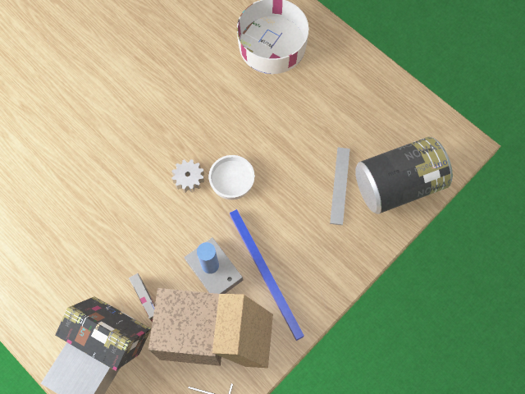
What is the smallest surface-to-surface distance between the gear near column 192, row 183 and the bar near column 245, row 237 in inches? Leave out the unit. 2.3
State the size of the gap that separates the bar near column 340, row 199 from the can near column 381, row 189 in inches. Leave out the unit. 0.6
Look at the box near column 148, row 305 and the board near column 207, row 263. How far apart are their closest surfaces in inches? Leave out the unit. 2.4
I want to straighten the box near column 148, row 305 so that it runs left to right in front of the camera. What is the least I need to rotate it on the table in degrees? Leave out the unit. 61
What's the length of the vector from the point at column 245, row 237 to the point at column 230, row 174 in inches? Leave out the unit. 3.9
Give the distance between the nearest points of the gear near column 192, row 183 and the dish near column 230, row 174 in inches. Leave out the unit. 0.3
